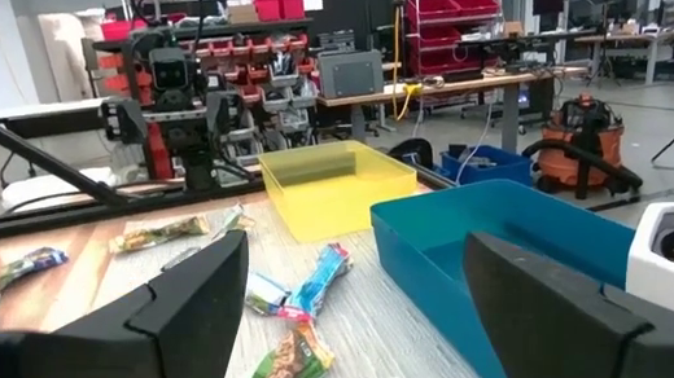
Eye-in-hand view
> dist the spot at pixel (268, 188) to the spot at pixel (226, 34) (m)? No need to be exact.
1.8
> Tell me the distance from the camera to the spot at pixel (226, 34). Use m. No need to be exact.
2.3
> the spot at pixel (240, 45) further than 5.7 m from cam
Yes or no?
no
> distance from camera to the spot at pixel (227, 253) (m)? No need to be exact.
0.1
> Give the depth of the spot at pixel (4, 14) relative to the camera. Use m. No need to be exact.
4.4
> Between the spot at pixel (18, 27) and the spot at pixel (4, 14), how far is it (m)? No need to be exact.
0.2
